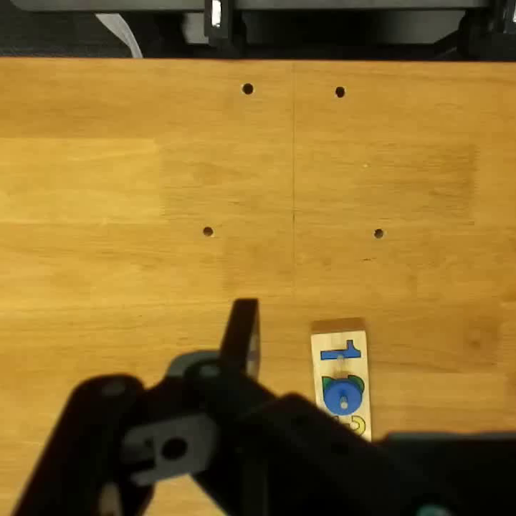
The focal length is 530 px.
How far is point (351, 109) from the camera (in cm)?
46.6
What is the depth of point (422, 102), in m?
0.46
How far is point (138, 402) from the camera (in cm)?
10.3
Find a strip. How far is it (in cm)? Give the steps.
Location: (356, 371)
Edges: (313, 381), (369, 377)
Span in pixels = √((369 - 313)² + (381 - 377)²) = 56 px
True span ≈ 5.5 cm
Depth = focal length × true span / span in pixels = 530 × 5.5 / 56 = 52.1 cm
